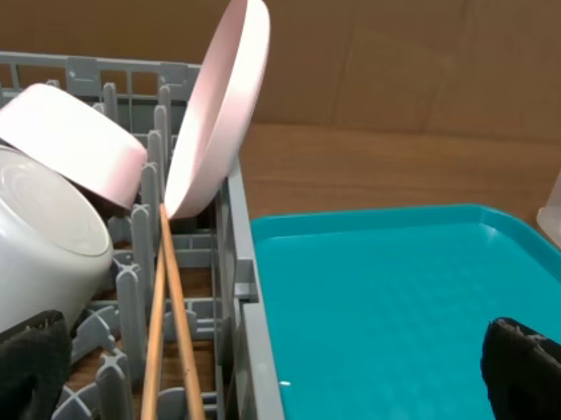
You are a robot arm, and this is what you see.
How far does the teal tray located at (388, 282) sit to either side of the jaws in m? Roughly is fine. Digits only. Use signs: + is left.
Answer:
-0.09
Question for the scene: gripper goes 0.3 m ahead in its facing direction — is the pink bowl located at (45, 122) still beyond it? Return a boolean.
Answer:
false
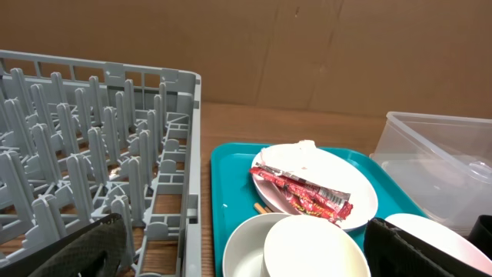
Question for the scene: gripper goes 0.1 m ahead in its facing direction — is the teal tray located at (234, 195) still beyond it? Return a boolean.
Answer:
true
